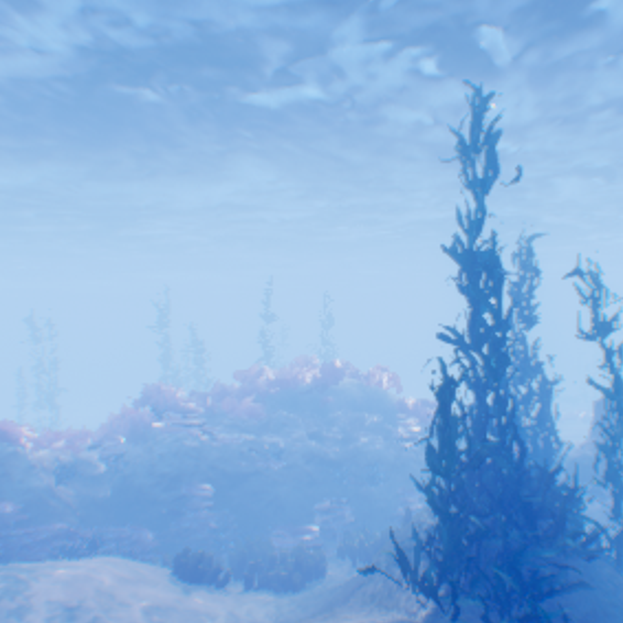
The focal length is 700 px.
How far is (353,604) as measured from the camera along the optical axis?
30.2ft

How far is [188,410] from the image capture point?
757 inches

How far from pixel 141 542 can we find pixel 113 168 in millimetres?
19312

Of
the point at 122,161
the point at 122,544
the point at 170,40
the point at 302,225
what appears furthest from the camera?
the point at 302,225

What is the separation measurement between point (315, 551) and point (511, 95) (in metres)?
15.0

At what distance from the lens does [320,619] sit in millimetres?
8672

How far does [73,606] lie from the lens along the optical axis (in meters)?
11.1

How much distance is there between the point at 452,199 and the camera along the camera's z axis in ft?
122

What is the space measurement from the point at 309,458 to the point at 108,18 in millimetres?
12251

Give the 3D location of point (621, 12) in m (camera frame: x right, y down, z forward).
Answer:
(7.44, -7.13, 16.10)

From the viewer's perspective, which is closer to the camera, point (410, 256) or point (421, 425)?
point (421, 425)

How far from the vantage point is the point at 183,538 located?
17374 millimetres

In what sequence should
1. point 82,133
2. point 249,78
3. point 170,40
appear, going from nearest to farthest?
point 170,40
point 249,78
point 82,133

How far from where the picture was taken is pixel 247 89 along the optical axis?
843 inches

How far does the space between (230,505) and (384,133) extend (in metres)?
14.3

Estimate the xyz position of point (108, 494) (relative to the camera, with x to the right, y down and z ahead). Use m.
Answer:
(-4.83, 4.46, 17.80)

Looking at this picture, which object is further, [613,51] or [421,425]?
[421,425]

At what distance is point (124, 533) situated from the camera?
16141 mm

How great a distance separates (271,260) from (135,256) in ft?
37.5

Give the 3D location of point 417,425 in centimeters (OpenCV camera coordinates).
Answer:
(335, 352, 2141)

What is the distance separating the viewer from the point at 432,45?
18.1 m

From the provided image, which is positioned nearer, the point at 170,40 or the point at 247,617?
the point at 247,617

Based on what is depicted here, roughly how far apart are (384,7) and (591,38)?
5.69m
